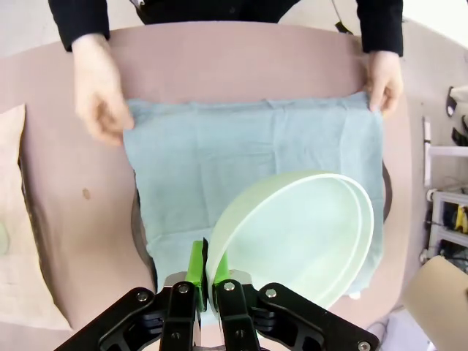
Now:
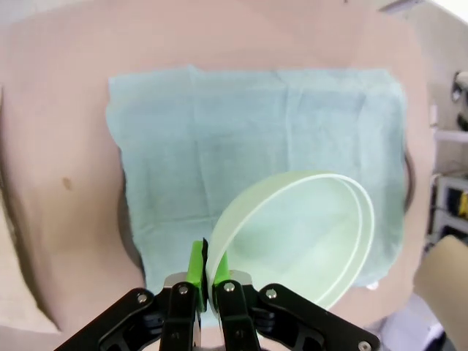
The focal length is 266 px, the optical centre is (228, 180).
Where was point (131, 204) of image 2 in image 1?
[143, 213]
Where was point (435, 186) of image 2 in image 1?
[431, 201]
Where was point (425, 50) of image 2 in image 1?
[418, 69]
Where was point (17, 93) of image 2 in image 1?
[42, 115]
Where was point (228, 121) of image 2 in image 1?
[225, 145]
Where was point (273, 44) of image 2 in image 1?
[263, 77]
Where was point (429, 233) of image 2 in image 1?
[426, 248]
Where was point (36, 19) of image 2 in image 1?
[59, 49]
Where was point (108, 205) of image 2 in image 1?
[123, 215]
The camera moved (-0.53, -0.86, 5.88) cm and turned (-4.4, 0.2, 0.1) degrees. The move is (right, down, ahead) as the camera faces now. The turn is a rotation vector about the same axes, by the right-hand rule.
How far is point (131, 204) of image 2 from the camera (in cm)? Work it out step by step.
Match in image 1: (143, 213)
Lens distortion: too large to triangulate
Estimated depth ~ 28.4 cm
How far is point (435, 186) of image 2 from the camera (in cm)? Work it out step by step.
Match in image 1: (431, 201)
Lens distortion: too large to triangulate
Estimated depth ~ 151.6 cm
